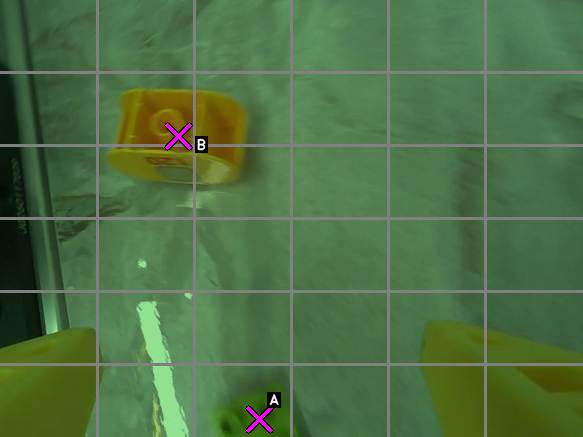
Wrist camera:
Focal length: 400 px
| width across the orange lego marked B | 5.9 cm |
